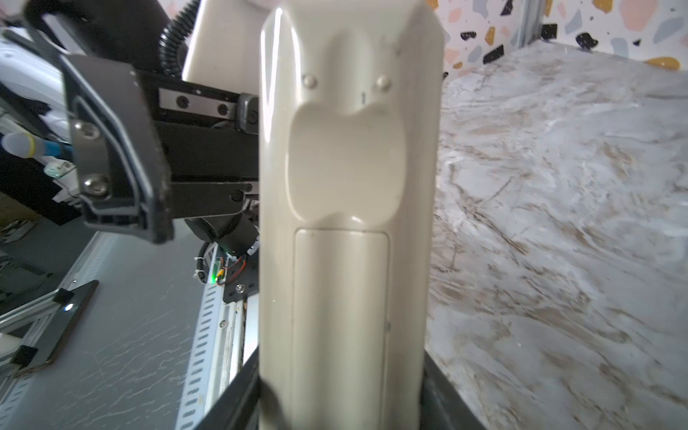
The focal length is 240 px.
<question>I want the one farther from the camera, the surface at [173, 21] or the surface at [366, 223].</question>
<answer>the surface at [173, 21]</answer>
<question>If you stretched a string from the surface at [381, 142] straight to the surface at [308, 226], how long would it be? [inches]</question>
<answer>1.1 in</answer>
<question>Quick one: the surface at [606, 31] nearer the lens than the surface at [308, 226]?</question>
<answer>no</answer>
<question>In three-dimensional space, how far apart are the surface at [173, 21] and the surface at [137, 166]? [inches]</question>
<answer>4.6 in</answer>
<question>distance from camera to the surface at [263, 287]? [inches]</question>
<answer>2.8 in</answer>
